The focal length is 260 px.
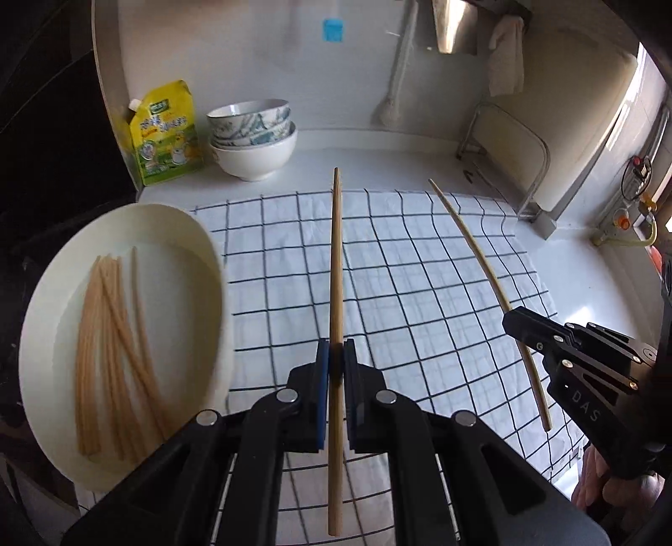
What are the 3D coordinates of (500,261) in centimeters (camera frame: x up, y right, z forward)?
(3.0, 24.6, 32.6)

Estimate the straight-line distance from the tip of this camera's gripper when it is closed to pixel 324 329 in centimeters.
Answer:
11.8

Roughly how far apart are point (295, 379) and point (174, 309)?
192 mm

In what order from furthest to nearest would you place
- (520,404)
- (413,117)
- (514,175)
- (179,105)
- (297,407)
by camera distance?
(413,117), (514,175), (179,105), (520,404), (297,407)

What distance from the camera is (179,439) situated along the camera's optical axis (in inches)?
2.09

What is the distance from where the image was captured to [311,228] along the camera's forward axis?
1.038 feet

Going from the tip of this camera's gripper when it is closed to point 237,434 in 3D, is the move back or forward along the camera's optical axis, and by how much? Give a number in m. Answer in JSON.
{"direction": "back", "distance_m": 0.065}

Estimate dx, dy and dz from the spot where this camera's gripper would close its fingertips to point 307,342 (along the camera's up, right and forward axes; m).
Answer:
(-0.023, -0.026, 0.109)

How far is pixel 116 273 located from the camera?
224 mm

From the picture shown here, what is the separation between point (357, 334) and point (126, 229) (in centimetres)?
29.7

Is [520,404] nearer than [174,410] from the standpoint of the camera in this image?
No

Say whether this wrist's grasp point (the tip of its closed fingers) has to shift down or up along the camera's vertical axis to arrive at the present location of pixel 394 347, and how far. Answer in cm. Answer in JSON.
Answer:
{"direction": "down", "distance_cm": 3.1}

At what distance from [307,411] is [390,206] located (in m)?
0.312

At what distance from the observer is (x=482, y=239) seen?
34.9 centimetres

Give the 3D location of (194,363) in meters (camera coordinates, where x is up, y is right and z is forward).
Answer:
(-0.071, -0.123, 0.193)

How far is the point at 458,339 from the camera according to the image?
256mm

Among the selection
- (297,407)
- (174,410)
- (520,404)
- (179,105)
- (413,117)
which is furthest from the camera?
(413,117)

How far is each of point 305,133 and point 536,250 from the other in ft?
1.552

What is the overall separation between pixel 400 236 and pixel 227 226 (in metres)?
0.225

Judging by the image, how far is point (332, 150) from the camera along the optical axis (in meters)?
0.446

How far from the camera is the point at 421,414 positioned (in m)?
0.067

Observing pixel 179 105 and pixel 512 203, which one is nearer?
pixel 179 105

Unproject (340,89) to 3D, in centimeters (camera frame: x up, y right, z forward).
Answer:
(33.5, 1.0, 35.8)

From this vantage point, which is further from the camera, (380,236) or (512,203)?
(512,203)

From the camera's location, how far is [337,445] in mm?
106

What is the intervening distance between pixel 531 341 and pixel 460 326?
13.9 cm

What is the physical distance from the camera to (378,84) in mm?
357
